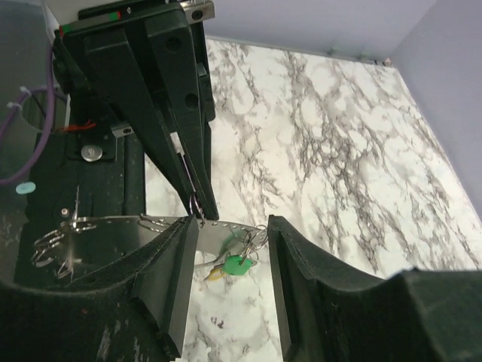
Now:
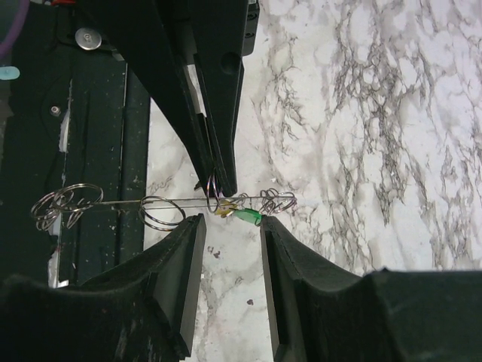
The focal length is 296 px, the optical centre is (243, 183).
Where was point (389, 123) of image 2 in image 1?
[354, 182]
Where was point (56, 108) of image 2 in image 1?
[66, 210]
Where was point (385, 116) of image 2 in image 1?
[348, 177]
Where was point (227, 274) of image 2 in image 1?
[234, 344]
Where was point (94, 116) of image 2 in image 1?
[98, 213]
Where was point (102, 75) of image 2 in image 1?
[104, 179]
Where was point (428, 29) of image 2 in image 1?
[365, 107]
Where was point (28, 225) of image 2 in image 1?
hidden
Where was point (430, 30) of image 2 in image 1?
[367, 107]
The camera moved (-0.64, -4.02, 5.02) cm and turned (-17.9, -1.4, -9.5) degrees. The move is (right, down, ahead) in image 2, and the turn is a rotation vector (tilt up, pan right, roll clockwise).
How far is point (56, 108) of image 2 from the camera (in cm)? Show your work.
Same point in image 1: (66, 210)
Lens distortion: small
With the camera's turn undone = (66, 210) rotated by (17.9, 1.4, 9.5) degrees = (75, 87)
Shift in y = 87 - 108 = -21 px
Pixels from centre = 87 - 183 = -96 px
Depth = (focal length × move down - pixels from centre × move ahead) / shift = (296 × (-4.02) - (-96) × 5.02) / (-21) = (-1189.92 - (-481.92)) / (-21) = -708 / (-21) = 33.7 cm
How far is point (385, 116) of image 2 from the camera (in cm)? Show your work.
Same point in image 1: (348, 177)
Lens distortion: small
With the camera's turn undone = (348, 177) rotated by (17.9, 1.4, 9.5) degrees = (369, 100)
Shift in x = 369 - 385 = -16 px
Pixels from centre = 369 - 243 = 126 px
Depth = (focal length × move right - pixels from centre × move ahead) / shift = (296 × (-0.64) - 126 × 5.02) / (-16) = (-189.44 - 632.52) / (-16) = -821.96 / (-16) = 51.4 cm
